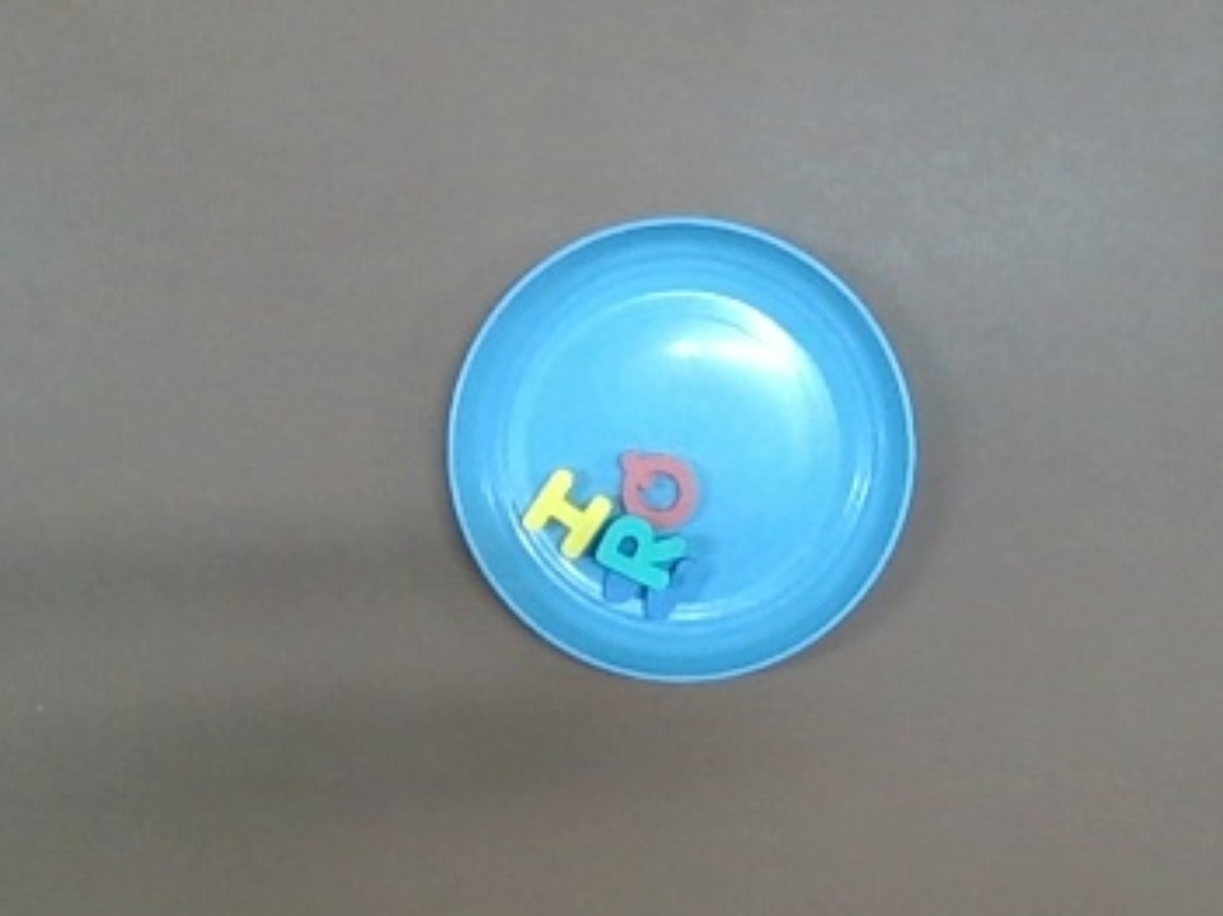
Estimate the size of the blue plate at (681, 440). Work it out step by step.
Real size ~ 19.7 cm
Edge pixels: (451, 451), (914, 451)
Apparent size = 914 - 451 = 463 px
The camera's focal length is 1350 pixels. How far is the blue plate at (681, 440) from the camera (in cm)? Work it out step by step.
Depth = focal length * real size / apparent size = 1350 * 19.7 / 463 = 57.4 cm
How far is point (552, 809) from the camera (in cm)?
60.8
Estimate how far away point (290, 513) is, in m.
0.59
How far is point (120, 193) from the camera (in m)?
0.58
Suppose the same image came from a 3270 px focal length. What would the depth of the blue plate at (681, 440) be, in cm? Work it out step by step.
Depth = focal length * real size / apparent size = 3270 * 19.7 / 463 = 139.1 cm
